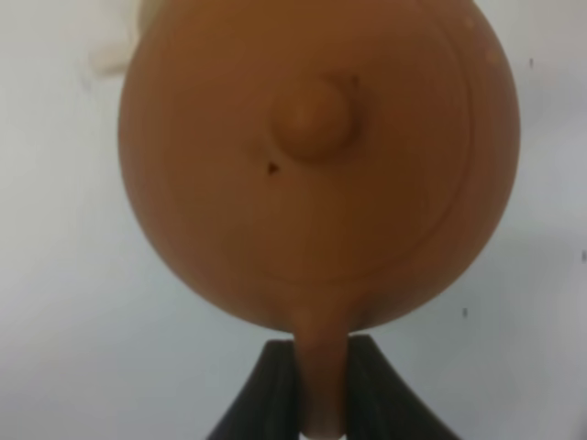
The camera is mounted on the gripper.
What depth does the camera see point (505, 275) at (cm)? Tell me briefly.
Roughly 28.6 centimetres from the viewpoint.
So which is further, point (389, 385) or point (91, 20)? Answer in a sentence.
Point (91, 20) is the more distant one.
Estimate the camera's range to point (87, 188). In cm, please. Tell me briefly.
Estimated at 25.7 centimetres.
Please estimate how far point (141, 29) lies from point (87, 188). In cm, please. Tell me briefly.
roughly 7.6 centimetres
